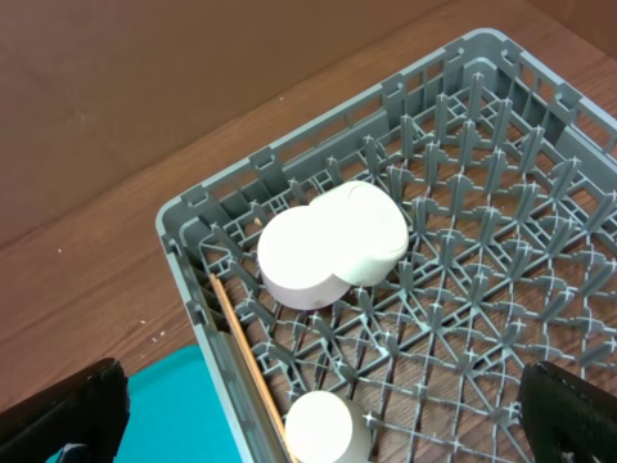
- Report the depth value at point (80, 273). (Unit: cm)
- About 62.8 cm from the camera.
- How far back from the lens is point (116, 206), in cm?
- It's 67.2 cm away.
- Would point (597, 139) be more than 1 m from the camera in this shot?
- No
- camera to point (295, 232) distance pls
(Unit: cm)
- Around 45.4 cm.
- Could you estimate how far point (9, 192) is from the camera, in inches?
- Depth: 24.5 in.
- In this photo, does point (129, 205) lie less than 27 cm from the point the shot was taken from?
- No
